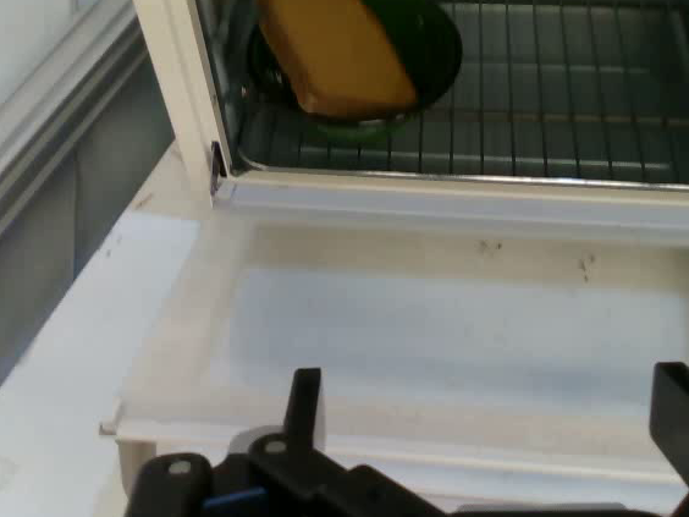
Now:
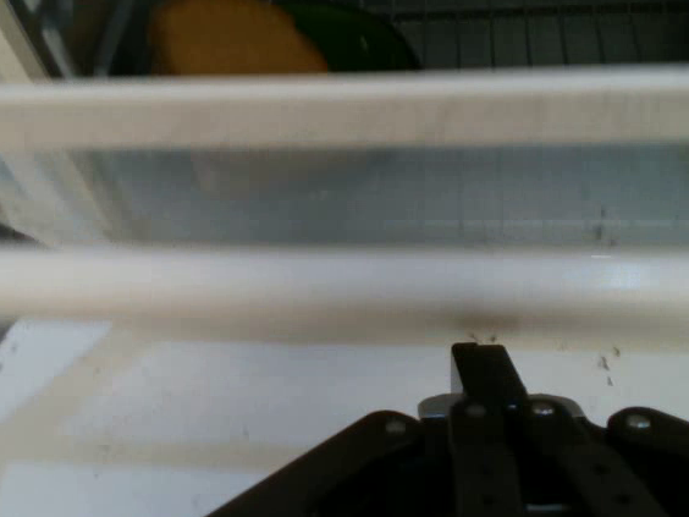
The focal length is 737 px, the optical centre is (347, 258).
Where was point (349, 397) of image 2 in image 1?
[392, 285]
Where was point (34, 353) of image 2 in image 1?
[141, 244]
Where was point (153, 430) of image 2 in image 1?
[240, 303]
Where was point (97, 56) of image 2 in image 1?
[224, 10]
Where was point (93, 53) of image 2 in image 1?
[222, 7]
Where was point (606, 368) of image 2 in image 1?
[583, 269]
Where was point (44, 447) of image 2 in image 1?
[156, 312]
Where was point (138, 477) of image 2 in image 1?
[231, 334]
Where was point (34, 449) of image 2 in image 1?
[148, 312]
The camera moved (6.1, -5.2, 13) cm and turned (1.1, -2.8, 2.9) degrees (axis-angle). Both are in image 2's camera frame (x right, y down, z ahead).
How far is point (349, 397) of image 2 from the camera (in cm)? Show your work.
Same point in image 1: (392, 285)
Lens distortion: small
Without the rotation = (392, 285) rotated by (-1.1, 2.8, -2.9) degrees = (430, 296)
Parallax in y = 296 - 397 = -101 px
Pixels from centre = 296 - 258 = 38 px
Depth = (focal length * move down - pixels from centre * move ahead) / parallax = (737 * (-5.2) - 38 * 13) / (-101) = (-3832.4 - 494) / (-101) = -4326.4 / (-101) = 42.8 cm
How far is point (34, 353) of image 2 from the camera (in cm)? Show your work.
Same point in image 1: (141, 244)
Lens distortion: small
Without the rotation = (141, 244) rotated by (-1.1, 2.8, -2.9) degrees = (179, 268)
Parallax in x = 179 - 34 = 145 px
Pixels from centre = 179 - 347 = -168 px
Depth = (focal length * move right - pixels from centre * move ahead) / parallax = (737 * 6.1 - (-168) * 13) / 145 = (4495.7 - (-2184)) / 145 = 6679.7 / 145 = 46.1 cm
